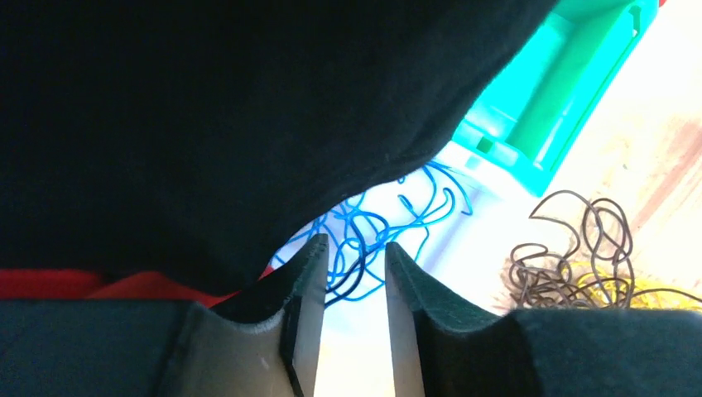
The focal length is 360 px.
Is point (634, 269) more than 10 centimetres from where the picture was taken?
yes
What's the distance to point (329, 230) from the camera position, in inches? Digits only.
9.9
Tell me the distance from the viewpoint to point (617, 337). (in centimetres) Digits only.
3.3
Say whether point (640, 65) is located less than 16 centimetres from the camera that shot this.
no
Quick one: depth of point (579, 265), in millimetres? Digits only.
247
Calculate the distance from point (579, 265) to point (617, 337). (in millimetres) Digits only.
253
